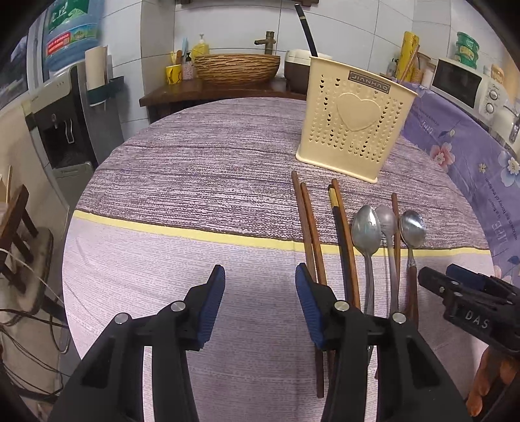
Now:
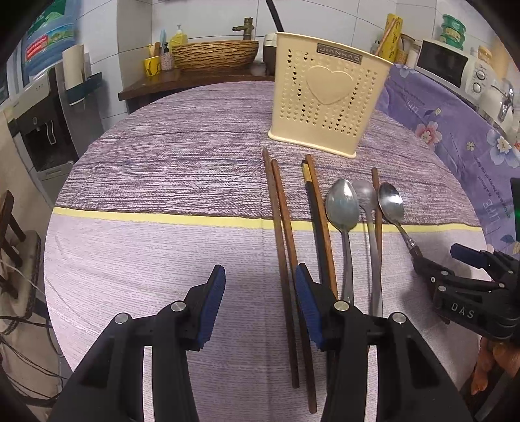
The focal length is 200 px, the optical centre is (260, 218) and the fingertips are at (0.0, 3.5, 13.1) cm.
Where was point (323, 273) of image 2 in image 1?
[348, 294]
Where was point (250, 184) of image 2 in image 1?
[281, 206]
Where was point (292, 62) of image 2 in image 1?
[325, 88]
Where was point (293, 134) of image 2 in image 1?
[320, 158]
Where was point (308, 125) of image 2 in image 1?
[335, 150]
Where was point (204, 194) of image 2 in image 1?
[237, 213]
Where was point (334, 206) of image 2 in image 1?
[359, 231]
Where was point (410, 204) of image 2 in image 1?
[425, 229]
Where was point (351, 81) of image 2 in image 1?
[378, 110]
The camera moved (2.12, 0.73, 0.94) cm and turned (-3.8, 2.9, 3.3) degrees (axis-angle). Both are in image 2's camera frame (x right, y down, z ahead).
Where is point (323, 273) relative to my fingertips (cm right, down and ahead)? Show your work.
Match in image 1: (348, 294)
Lens distortion: too large to triangulate
Depth by eye ≈ 14.7 cm
Right of the camera ≈ 4.9 cm
Down from the camera ≈ 4.3 cm
From the fingertips = (right, down, depth) - fingertips = (4.9, 4.3, 14.7) - (0.0, 3.5, 13.1) = (4.9, 0.8, 1.6) cm
Between the fingers? maybe
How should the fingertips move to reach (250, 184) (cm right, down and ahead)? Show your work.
Match in image 1: (281, 206)
Lens distortion: small
With the camera's turn undone = (281, 206) rotated by (3.8, -2.9, -3.3) degrees = (270, 192)
Disparity in x = 270 - 250 = 20 px
Pixels from centre = 270 - 260 = 10 px
Depth = (focal length × move right - pixels from centre × move ahead) / disparity = (200 × 2.12 - 10 × 0.94) / 20 = (424 - 9.4) / 20 = 414.6 / 20 = 20.7 cm
Right of the camera = (x - centre x) × depth / focal length = (250 - 260) × 20.7 / 200 = -1.0 cm
Down from the camera = (y - centre y) × depth / focal length = (184 - 218) × 20.7 / 200 = -3.5 cm
From the fingertips = (right, down, depth) - fingertips = (-1.0, -3.5, 20.7) - (0.0, 3.5, 13.1) = (-1.0, -7.0, 7.6) cm
Between the fingers? no
